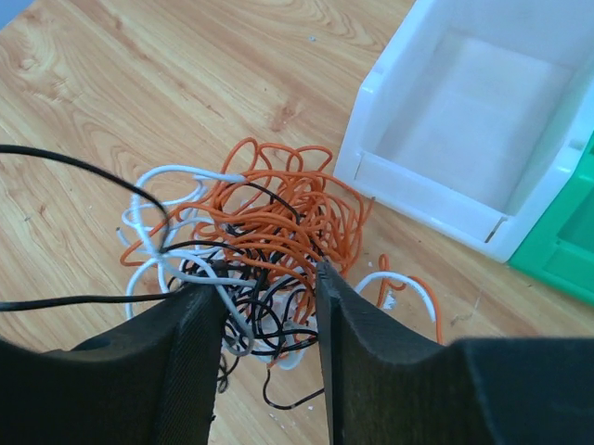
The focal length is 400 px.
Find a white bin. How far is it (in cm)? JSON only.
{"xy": [490, 81], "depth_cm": 30.5}
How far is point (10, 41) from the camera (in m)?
0.415
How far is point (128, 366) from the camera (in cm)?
5.6
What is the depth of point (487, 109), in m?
0.298
